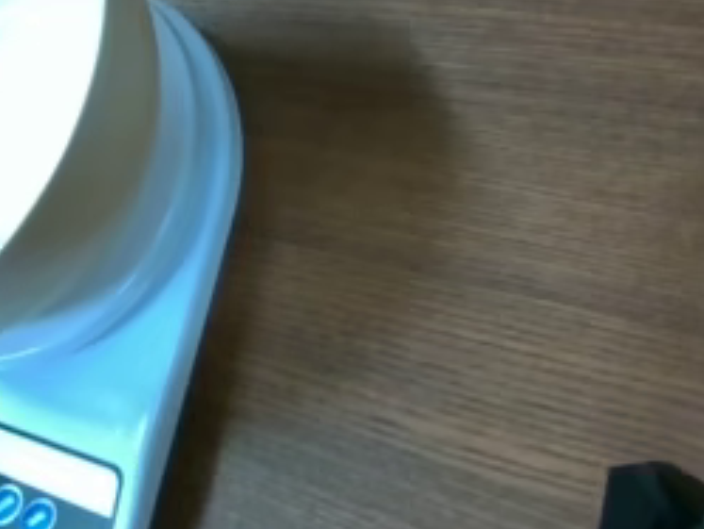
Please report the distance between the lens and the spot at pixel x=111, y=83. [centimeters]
I'd say 22.4 centimeters.
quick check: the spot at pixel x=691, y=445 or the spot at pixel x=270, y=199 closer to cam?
That would be the spot at pixel x=691, y=445.
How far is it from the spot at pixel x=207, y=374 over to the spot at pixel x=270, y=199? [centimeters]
About 6.1 centimeters.
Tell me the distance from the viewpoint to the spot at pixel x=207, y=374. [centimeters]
30.0 centimeters.
